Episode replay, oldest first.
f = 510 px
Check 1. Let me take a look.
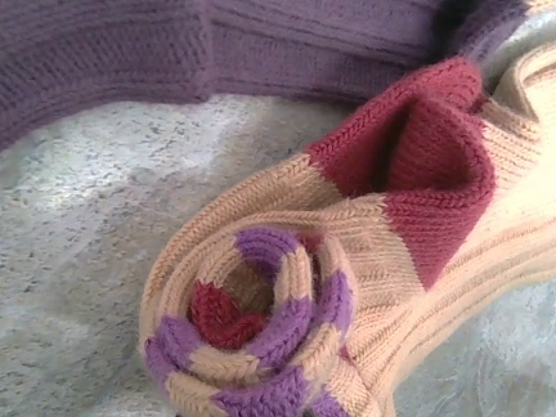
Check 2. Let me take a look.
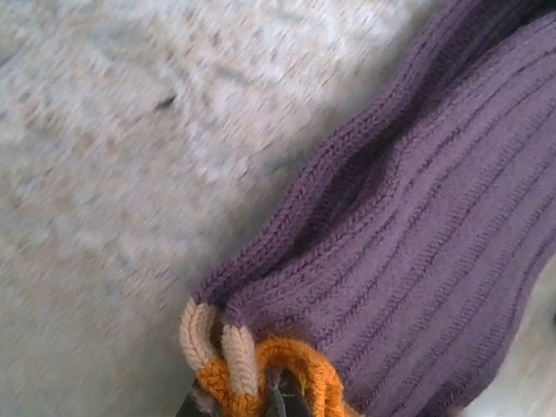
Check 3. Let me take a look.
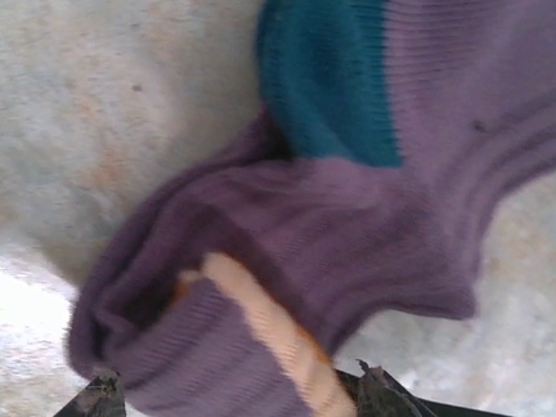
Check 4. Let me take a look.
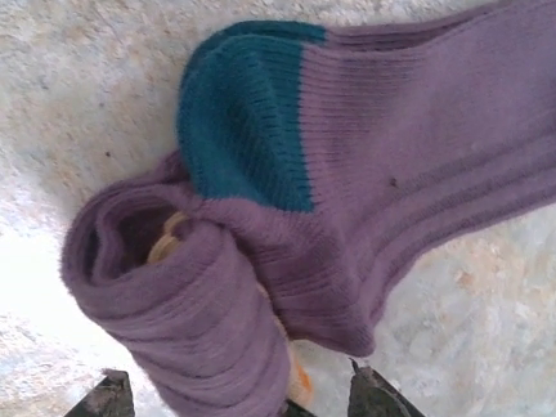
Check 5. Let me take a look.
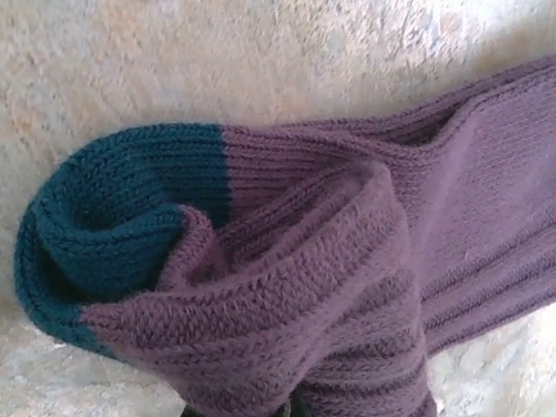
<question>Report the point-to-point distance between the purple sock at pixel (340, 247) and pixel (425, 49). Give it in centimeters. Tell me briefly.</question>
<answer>About 5.5 cm.</answer>
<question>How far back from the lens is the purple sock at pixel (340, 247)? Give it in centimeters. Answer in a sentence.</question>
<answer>The camera is 7.7 cm from the purple sock at pixel (340, 247).</answer>
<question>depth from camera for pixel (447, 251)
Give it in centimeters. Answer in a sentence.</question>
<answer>Its depth is about 12.7 cm.</answer>
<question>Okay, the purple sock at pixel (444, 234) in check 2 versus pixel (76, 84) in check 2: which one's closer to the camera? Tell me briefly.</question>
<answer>Pixel (76, 84) in check 2.</answer>
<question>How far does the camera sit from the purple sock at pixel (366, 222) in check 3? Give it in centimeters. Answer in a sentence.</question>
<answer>That's 13.7 cm.</answer>
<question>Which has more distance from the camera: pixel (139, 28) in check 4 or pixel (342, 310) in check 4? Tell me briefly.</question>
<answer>Pixel (342, 310) in check 4, I'd say.</answer>
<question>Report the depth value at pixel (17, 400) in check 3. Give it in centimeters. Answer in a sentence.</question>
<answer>It's 12.1 cm away.</answer>
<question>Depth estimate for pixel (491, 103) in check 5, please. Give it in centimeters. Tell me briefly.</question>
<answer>Approximately 11.3 cm.</answer>
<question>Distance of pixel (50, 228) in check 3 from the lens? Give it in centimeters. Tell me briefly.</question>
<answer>11.0 cm or so.</answer>
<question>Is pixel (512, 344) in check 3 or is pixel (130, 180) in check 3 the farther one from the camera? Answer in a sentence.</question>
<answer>Pixel (512, 344) in check 3 is farther.</answer>
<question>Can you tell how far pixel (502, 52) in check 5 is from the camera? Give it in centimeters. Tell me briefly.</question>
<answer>Roughly 12.2 cm from the viewpoint.</answer>
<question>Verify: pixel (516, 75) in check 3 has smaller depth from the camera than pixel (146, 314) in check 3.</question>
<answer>no</answer>
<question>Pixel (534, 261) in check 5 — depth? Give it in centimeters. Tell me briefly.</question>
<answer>14.5 cm or so.</answer>
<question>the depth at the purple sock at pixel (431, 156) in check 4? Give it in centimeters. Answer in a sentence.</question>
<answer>The depth is 16.9 cm.</answer>
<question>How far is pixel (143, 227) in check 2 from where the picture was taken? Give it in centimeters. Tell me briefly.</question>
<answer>About 7.8 cm.</answer>
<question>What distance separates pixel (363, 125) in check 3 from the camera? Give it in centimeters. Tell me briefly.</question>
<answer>Approximately 12.6 cm.</answer>
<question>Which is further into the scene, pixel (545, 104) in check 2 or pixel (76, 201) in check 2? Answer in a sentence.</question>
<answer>That's pixel (545, 104) in check 2.</answer>
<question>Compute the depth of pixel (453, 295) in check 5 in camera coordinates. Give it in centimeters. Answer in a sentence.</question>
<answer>Pixel (453, 295) in check 5 sits about 13.7 cm away.</answer>
